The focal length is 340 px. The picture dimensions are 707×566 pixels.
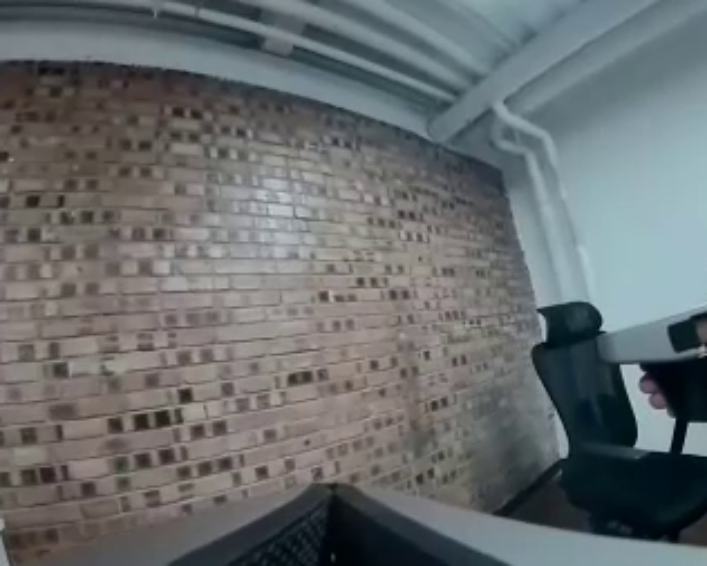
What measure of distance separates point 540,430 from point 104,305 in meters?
2.524

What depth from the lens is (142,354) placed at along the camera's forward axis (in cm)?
89.4

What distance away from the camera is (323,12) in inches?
50.49

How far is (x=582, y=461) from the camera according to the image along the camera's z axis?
41.21 inches

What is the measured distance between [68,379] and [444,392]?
60.33 inches

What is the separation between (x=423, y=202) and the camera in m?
1.895

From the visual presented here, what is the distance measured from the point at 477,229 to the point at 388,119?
888 millimetres

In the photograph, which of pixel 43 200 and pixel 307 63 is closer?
pixel 43 200

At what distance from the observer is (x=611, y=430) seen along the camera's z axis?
1.136 m

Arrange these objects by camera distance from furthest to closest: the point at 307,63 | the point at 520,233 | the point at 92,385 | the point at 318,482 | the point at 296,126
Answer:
the point at 520,233
the point at 307,63
the point at 296,126
the point at 318,482
the point at 92,385

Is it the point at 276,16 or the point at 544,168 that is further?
the point at 544,168

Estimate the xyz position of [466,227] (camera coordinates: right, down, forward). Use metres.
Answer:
(0.708, -0.356, 2.079)

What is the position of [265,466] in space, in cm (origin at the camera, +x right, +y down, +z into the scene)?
(-29.2, 61.5, 100.4)

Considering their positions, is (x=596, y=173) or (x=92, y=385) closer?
(x=92, y=385)

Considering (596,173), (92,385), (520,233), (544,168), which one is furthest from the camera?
(520,233)

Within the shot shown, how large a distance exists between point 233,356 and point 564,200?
212.3 cm

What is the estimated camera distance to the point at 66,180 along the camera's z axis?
884 mm

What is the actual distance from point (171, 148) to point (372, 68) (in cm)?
111.9

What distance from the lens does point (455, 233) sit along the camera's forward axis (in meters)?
1.986

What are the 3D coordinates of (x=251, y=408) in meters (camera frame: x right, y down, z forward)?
(-0.339, 0.418, 1.043)

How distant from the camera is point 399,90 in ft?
6.808

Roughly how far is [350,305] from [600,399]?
1144 mm

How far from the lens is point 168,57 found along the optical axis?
1.226m
